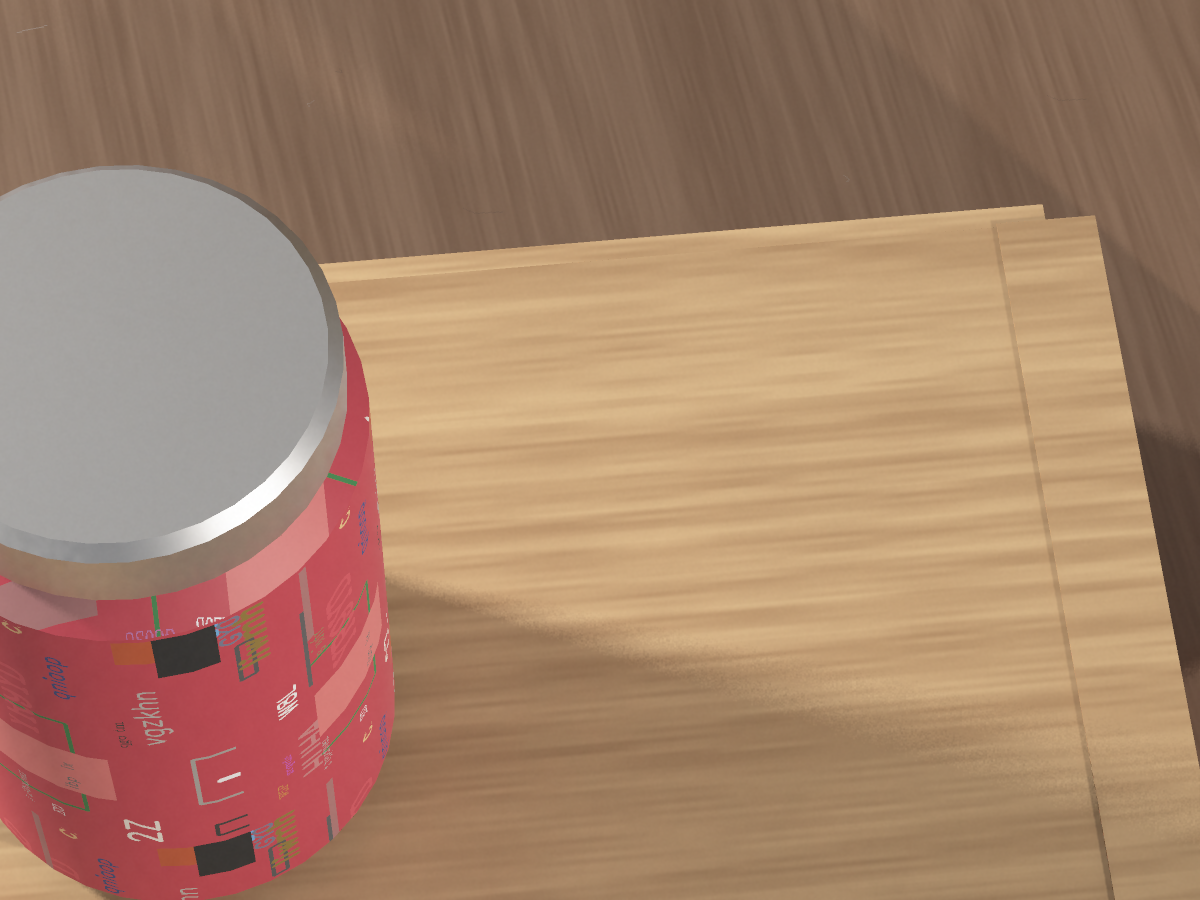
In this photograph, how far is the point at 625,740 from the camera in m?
0.661

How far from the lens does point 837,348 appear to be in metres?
0.698

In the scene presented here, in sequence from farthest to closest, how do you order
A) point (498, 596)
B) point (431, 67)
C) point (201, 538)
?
point (431, 67) → point (498, 596) → point (201, 538)

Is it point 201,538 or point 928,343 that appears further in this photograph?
point 928,343

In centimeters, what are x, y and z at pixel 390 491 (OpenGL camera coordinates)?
(-3.6, -0.7, -68.4)

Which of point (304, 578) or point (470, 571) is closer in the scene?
point (304, 578)

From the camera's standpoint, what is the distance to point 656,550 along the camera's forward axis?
678mm

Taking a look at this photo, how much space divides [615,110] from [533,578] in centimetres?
35.9

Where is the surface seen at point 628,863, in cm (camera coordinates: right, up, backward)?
(0.5, -6.7, -65.1)

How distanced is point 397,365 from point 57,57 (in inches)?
14.01

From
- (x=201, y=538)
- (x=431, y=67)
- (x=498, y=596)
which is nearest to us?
(x=201, y=538)

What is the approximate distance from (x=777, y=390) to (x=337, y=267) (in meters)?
0.080

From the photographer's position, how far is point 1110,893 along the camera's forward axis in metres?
0.649

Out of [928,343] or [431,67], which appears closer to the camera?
[928,343]

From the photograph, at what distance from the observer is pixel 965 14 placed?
3.390 feet

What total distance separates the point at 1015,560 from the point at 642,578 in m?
0.063

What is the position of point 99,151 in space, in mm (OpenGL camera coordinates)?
(-126, 75, -1012)

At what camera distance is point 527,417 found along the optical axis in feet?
2.266

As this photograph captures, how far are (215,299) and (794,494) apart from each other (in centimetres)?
15.2

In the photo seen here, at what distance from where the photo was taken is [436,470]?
686mm

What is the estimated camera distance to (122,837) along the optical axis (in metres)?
0.619

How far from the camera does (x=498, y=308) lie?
70.1 cm

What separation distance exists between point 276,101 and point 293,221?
0.036 m
